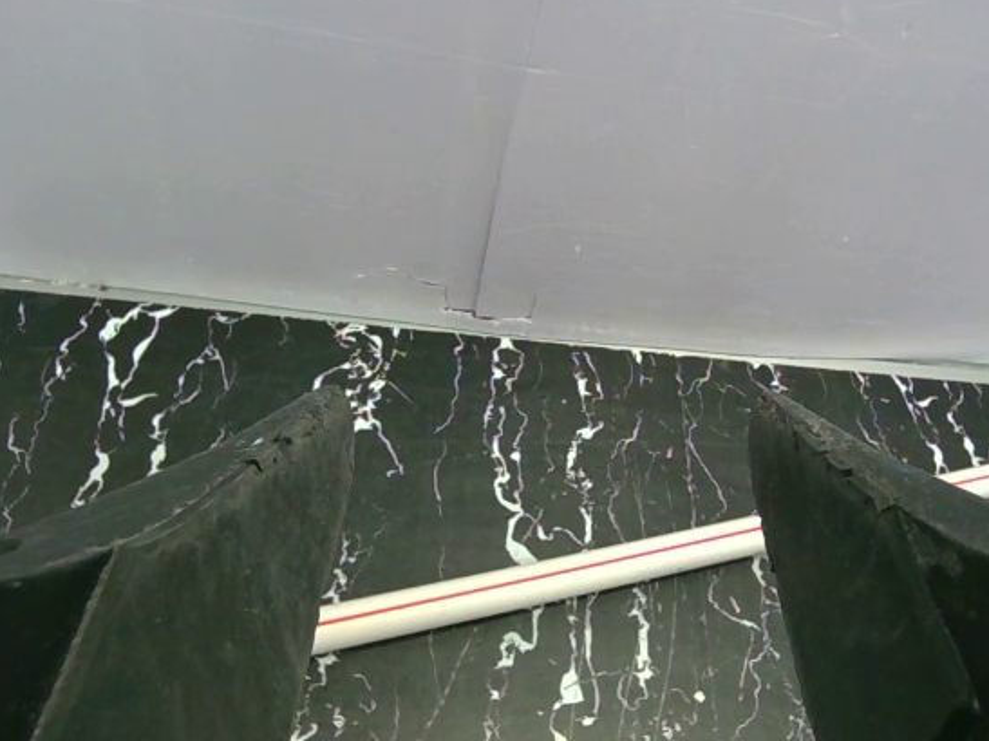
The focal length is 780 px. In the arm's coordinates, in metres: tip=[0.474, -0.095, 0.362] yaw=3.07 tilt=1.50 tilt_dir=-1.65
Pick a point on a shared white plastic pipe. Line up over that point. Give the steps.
Shared white plastic pipe: at (429, 606)
Spot straight below the gripper: (436, 713)
Offset right in the image ≈ -0.010 m
Offset up in the image ≈ 0.053 m
Image right, in the arm's axes = (cos(yaw), sin(yaw)) = (cos(3.07), sin(3.07)) = (-0.997, 0.072)
Image up, in the arm's axes = (-sin(yaw), cos(yaw)) = (-0.072, -0.997)
Move = offset right × image right + offset up × image up = -0.010 × (-0.997, 0.072) + 0.053 × (-0.072, -0.997) = (0.006, -0.054) m
Target = tip + move = (0.474, -0.095) + (0.006, -0.054) = (0.480, -0.149) m
Length of the move = √(0.006² + (-0.054)²) = 0.054 m
Lined up already (within 0.02 m)? 0.054 ≥ 0.02, so no
